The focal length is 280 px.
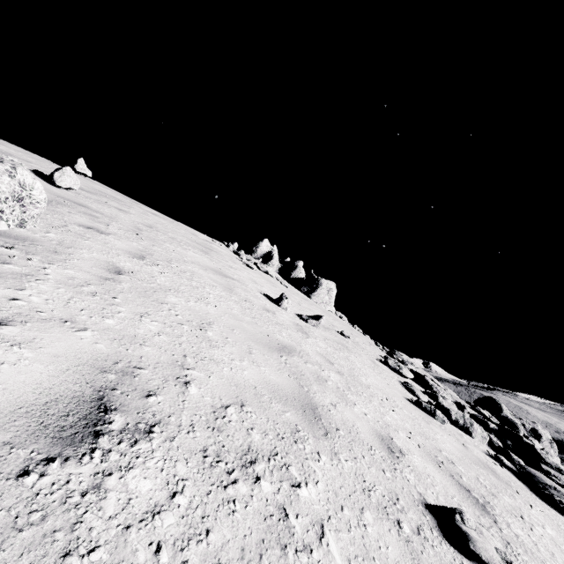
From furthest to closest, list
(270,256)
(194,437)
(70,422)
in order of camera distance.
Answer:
1. (270,256)
2. (194,437)
3. (70,422)

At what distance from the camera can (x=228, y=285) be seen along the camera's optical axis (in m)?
7.32

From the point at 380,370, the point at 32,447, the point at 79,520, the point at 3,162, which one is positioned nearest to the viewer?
the point at 79,520

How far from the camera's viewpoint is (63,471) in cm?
122

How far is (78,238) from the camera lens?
14.7 ft

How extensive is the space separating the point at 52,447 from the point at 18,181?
11.6 feet

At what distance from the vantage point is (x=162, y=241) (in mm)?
7984

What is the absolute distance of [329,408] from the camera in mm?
3477

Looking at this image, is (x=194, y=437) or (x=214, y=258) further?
(x=214, y=258)

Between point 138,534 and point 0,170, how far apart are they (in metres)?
3.98

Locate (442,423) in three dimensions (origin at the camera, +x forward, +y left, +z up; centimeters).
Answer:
(616, -352, -309)

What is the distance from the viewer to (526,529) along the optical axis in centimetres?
330

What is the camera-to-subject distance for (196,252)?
9.55 m

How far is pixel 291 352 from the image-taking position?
15.8 ft

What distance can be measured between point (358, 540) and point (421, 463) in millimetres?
2232

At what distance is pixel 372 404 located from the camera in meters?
4.63

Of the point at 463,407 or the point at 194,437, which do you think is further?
the point at 463,407

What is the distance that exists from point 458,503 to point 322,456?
1.83 meters

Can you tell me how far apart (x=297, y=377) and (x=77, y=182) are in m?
7.80

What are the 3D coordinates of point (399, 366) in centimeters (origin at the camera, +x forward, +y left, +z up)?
(995, -415, -297)

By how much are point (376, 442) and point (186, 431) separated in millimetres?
2431

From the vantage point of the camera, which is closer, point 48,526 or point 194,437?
point 48,526

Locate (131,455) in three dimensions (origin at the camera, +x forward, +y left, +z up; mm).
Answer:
(1459, 777, -896)
